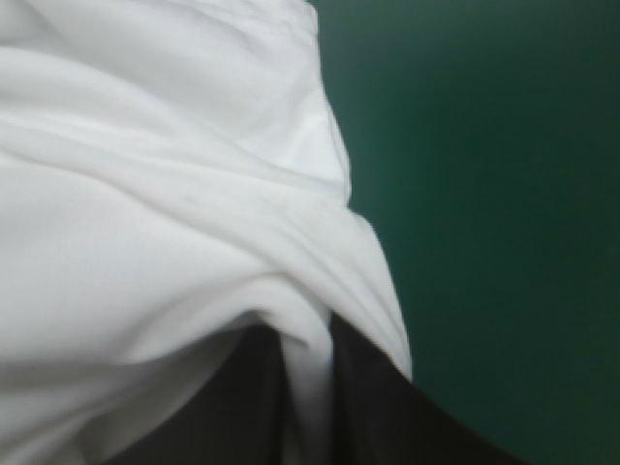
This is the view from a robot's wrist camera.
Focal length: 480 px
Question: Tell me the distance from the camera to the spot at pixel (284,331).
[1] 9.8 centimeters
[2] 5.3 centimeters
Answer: [1] 9.8 centimeters

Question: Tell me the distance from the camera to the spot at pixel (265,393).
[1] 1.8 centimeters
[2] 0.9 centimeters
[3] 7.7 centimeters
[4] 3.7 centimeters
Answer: [3] 7.7 centimeters

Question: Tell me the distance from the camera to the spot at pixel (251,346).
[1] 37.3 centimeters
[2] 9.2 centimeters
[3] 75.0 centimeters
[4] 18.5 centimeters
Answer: [2] 9.2 centimeters

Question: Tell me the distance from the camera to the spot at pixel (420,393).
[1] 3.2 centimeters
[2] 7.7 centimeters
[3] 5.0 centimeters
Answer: [2] 7.7 centimeters

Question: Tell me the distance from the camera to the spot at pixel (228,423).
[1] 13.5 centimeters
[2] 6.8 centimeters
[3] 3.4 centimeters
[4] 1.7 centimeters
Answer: [2] 6.8 centimeters

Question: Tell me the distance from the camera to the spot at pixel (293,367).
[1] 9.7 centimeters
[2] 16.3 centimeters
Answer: [1] 9.7 centimeters

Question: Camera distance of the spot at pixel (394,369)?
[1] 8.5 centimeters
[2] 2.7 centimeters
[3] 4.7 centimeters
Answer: [1] 8.5 centimeters

